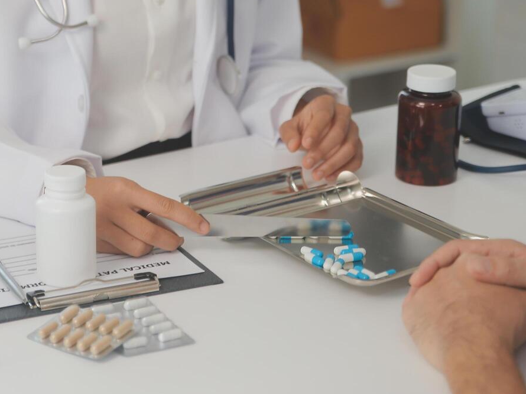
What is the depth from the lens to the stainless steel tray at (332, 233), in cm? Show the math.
Edge pixels: (182, 197), (483, 237)
Actual size parallel to the image plane ≈ 37.0 cm
Size in pixels = √((483 − 182)² + (237 − 197)²) = 304 px
Focal length ≈ 950 px
Distance = focal length × actual size ÷ size in pixels = 950 × 37.0 ÷ 304 = 115.6 cm
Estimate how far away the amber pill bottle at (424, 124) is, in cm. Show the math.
Edge pixels: (431, 64), (426, 186)
Actual size parallel to the image plane ≈ 15.5 cm
Size in pixels = √((431 − 426)² + (186 − 64)²) = 122 px
Distance = focal length × actual size ÷ size in pixels = 950 × 15.5 ÷ 122 = 120.7 cm
